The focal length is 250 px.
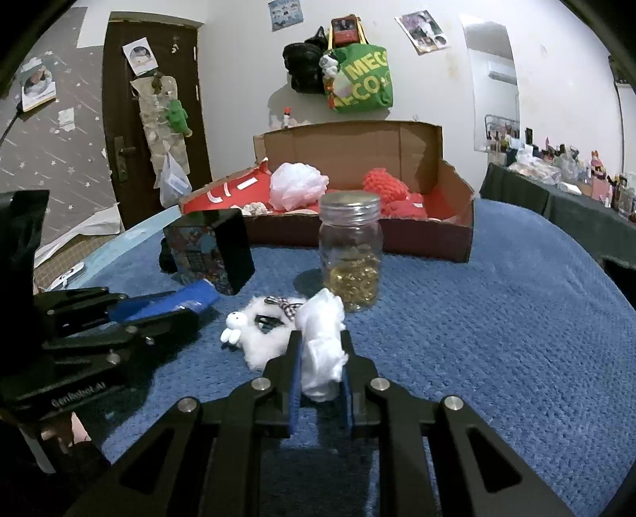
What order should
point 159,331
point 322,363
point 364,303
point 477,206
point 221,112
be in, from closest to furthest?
point 322,363 → point 159,331 → point 364,303 → point 477,206 → point 221,112

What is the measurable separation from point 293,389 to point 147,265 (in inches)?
11.86

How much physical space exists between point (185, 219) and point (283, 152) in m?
0.339

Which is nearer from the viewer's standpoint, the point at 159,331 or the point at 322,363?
the point at 322,363

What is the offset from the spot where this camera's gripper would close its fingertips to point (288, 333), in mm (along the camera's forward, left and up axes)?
(12, 19, 2)

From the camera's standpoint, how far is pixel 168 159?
1.104m

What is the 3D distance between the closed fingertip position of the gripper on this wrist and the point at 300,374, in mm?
38

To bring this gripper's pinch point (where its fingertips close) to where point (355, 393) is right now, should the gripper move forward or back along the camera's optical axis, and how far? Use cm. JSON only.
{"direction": "back", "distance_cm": 5.9}

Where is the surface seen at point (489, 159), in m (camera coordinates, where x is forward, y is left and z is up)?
(0.974, -0.933, 0.635)

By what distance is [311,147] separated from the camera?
1.431 feet

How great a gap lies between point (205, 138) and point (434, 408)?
193.4 cm

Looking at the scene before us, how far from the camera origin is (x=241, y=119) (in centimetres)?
130.1

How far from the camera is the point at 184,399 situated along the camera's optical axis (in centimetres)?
6.1

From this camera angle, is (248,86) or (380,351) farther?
(248,86)

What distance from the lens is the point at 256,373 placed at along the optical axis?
0.428ft

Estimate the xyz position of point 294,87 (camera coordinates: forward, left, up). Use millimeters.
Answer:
(1027, 132, 1021)

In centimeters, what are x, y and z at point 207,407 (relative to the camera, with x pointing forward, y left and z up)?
(6.5, 3.6, -4.3)

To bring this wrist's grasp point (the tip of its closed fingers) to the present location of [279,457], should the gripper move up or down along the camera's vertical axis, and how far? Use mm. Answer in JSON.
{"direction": "down", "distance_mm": 46}

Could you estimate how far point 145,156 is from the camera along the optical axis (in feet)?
3.349

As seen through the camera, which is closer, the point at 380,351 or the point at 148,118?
the point at 380,351

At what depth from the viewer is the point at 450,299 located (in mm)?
168

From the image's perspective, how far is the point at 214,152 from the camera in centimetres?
149.5

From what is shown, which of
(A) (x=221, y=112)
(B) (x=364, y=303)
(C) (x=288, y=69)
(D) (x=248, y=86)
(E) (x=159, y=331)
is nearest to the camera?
(E) (x=159, y=331)

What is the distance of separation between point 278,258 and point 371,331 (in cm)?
13.3

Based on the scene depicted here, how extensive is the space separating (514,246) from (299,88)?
1.282 metres

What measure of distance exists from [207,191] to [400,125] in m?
0.348

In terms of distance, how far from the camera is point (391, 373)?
123mm
